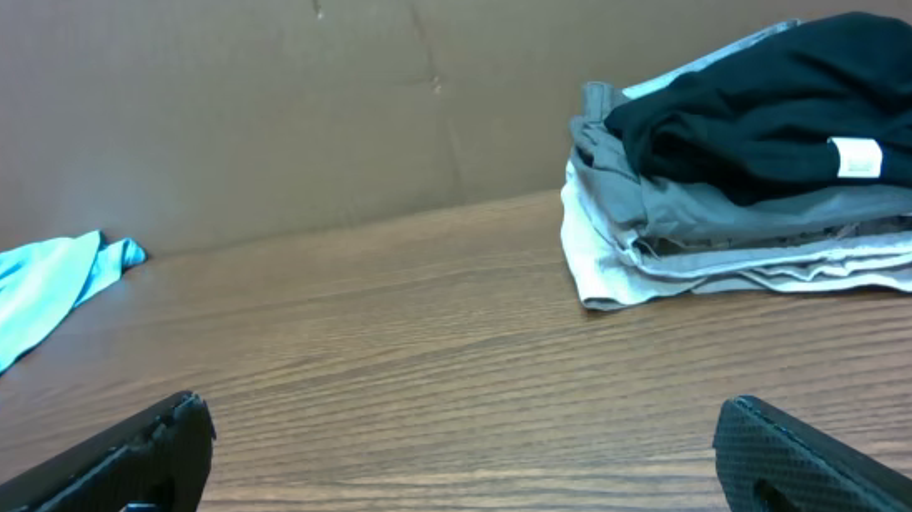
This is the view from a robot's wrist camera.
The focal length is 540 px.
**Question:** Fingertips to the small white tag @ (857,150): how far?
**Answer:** 38.2 centimeters from the fingertips.

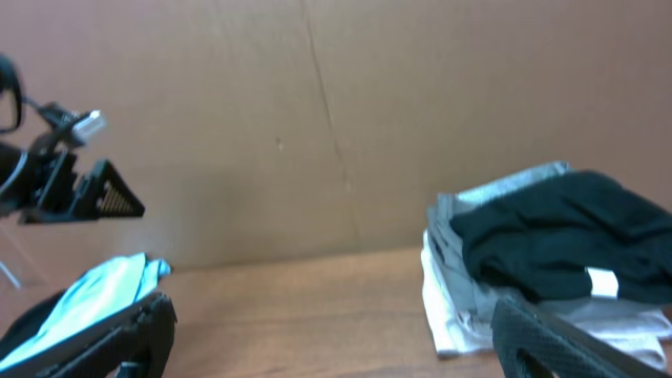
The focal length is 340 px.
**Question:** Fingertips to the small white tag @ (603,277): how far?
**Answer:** 43.1 centimeters from the fingertips.

